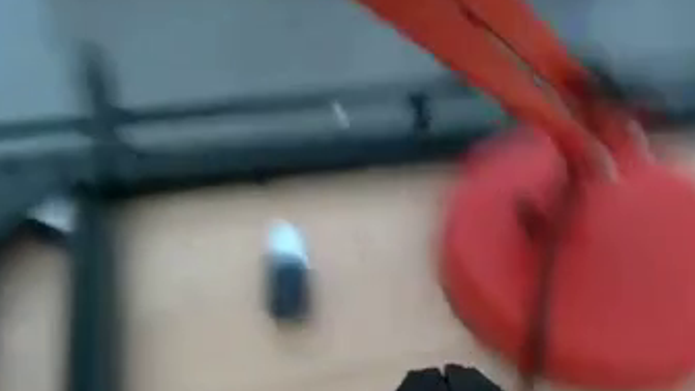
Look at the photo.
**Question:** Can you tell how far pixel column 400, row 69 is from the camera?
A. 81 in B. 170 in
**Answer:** A

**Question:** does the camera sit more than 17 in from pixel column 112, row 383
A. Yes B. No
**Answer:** B

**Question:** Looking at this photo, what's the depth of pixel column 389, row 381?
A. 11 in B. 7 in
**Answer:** A

